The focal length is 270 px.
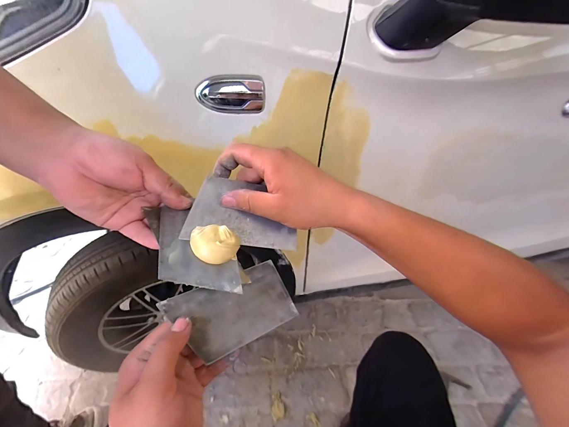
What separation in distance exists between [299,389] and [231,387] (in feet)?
0.746

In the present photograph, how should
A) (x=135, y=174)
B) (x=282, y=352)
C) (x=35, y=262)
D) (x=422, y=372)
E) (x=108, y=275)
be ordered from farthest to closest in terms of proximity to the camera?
(x=35, y=262)
(x=282, y=352)
(x=108, y=275)
(x=422, y=372)
(x=135, y=174)

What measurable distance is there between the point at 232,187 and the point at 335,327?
959 mm

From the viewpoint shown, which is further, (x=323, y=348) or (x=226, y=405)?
(x=323, y=348)

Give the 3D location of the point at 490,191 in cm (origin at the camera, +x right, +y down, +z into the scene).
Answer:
(78.0, -8.3, 102.8)

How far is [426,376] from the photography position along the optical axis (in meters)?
0.552

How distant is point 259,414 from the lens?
0.867 m

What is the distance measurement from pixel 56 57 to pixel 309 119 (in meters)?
0.404

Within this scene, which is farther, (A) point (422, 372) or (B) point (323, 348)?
(B) point (323, 348)

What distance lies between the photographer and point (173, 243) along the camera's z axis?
0.889 ft

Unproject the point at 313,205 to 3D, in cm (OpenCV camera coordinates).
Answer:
(2.9, -0.9, 27.6)

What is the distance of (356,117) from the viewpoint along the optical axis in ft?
1.726

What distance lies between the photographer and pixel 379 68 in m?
0.505

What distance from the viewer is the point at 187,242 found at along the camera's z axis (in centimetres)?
27.7

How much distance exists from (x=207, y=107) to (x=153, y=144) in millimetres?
111

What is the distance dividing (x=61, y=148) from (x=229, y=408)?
0.929 m

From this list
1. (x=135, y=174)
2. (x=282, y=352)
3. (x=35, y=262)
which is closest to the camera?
(x=135, y=174)

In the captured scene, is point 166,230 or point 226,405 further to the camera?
point 226,405

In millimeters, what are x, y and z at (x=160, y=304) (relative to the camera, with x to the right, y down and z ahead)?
(-126, 92, 276)

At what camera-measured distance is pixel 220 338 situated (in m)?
0.282

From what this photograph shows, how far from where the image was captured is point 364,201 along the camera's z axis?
0.282 metres

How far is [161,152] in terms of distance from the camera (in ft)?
1.527

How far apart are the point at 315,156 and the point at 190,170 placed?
24.1cm
